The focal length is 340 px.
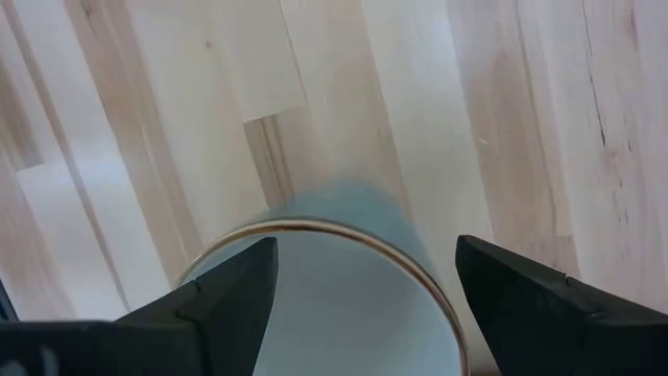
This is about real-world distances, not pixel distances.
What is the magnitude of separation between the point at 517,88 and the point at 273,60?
14.2 cm

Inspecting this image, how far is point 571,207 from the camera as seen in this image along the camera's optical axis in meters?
0.200

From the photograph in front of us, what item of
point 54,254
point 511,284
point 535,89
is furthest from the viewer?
point 54,254

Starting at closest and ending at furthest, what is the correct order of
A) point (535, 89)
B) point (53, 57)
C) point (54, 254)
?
point (535, 89), point (53, 57), point (54, 254)

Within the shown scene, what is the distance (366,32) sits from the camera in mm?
192

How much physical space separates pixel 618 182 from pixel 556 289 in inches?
6.85

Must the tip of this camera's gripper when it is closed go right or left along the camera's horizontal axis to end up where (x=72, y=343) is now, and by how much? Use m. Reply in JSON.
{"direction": "left", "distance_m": 0.038}

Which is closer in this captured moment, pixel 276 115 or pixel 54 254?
pixel 276 115

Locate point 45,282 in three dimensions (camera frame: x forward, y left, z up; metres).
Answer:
(0.258, 0.225, -0.071)

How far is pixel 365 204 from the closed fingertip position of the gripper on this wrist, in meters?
0.104

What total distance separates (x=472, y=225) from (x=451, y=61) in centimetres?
9.9

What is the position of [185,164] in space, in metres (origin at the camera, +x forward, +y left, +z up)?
(0.223, 0.100, 0.017)

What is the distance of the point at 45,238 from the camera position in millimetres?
250

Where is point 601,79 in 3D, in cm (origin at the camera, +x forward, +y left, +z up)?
(18.3, -14.6, 6.0)

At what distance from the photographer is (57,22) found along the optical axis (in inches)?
8.47

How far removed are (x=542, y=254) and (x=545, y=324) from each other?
6.49 inches

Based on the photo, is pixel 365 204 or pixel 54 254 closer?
pixel 365 204

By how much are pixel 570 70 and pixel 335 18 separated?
0.134 m

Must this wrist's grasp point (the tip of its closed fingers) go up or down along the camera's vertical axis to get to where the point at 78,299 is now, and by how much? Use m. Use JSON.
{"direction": "down", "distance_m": 0.066}

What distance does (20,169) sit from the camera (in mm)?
241

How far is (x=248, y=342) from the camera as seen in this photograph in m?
0.081

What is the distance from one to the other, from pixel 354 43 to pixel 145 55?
0.132 meters

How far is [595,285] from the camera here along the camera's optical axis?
0.675ft

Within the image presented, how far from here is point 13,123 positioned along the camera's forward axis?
234 mm

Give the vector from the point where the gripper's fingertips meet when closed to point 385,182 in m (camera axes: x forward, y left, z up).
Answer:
(0.099, -0.020, 0.023)

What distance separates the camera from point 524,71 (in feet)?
0.622
